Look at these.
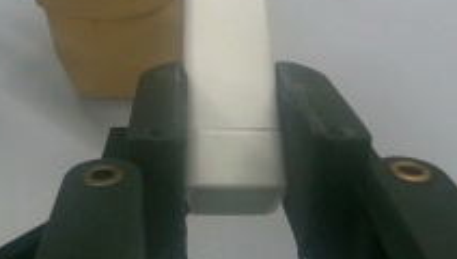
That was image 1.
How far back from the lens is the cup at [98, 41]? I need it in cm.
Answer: about 19.0 cm
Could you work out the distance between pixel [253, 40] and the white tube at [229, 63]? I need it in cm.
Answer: about 0.7 cm
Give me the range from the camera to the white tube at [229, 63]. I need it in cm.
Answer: about 8.7 cm
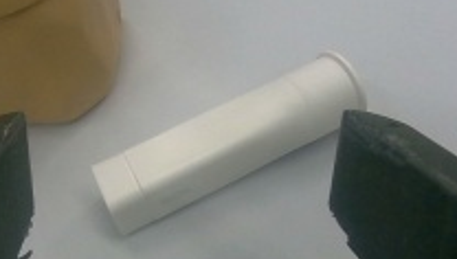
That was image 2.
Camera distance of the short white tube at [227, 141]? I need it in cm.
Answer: about 15.0 cm
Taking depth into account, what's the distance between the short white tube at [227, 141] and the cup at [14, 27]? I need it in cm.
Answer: about 7.4 cm
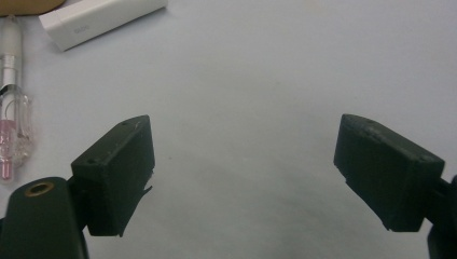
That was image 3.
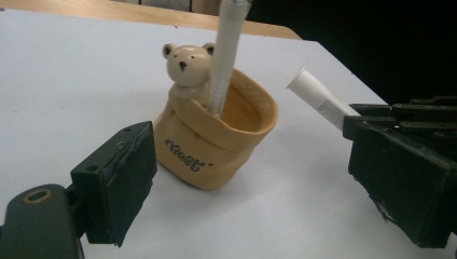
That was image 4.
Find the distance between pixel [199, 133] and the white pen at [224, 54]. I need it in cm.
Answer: about 5.6 cm
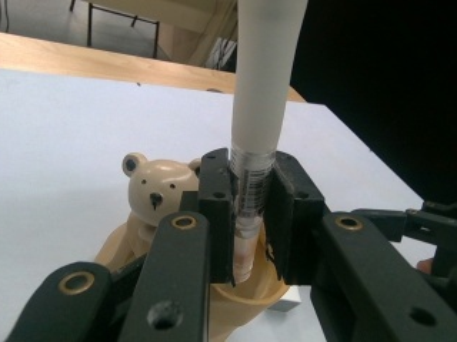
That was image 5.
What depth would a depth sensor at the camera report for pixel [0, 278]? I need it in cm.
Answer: about 15.0 cm
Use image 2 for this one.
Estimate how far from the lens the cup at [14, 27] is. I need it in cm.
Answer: about 13.8 cm
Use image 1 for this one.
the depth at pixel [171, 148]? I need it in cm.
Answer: about 6.5 cm
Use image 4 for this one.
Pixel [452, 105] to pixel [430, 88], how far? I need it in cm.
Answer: about 89.7 cm
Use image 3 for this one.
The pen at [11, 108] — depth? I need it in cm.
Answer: about 14.5 cm
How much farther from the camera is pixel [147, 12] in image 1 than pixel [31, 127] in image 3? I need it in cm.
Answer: 4.4 cm
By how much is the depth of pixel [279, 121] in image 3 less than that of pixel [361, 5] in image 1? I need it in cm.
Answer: 13.1 cm
